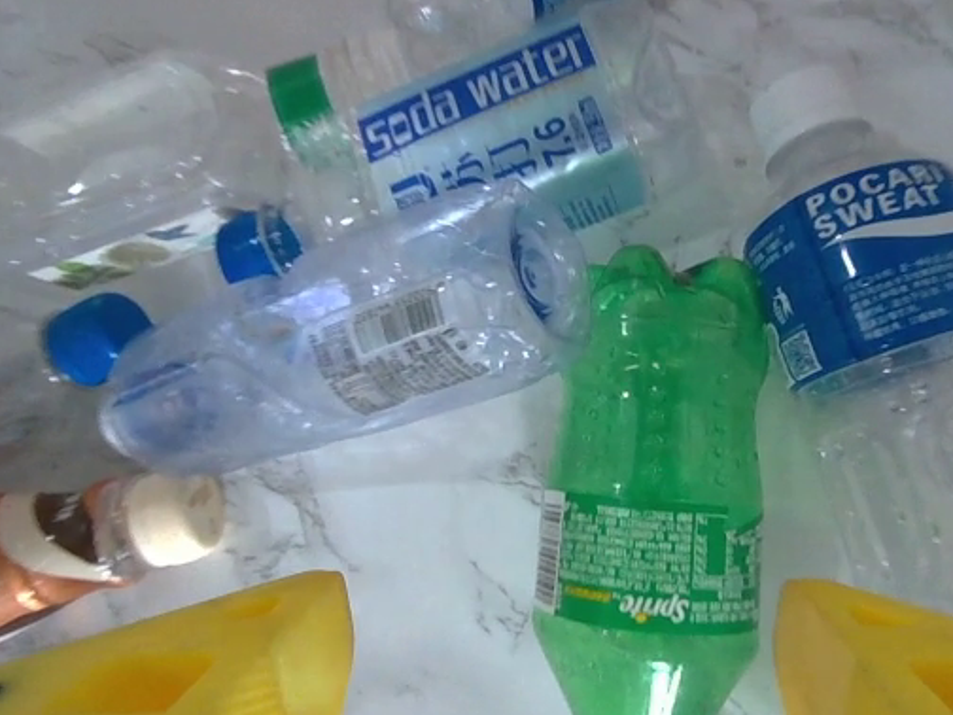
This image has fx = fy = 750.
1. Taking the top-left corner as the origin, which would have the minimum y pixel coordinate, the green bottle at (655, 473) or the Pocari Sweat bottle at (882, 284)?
the Pocari Sweat bottle
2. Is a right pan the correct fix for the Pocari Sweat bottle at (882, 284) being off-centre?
yes
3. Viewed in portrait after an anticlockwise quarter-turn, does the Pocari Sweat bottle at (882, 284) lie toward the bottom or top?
top
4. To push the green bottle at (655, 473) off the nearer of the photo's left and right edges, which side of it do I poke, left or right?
left
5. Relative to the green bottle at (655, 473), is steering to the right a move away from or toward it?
toward
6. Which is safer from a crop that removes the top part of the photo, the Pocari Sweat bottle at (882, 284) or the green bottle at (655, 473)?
the green bottle
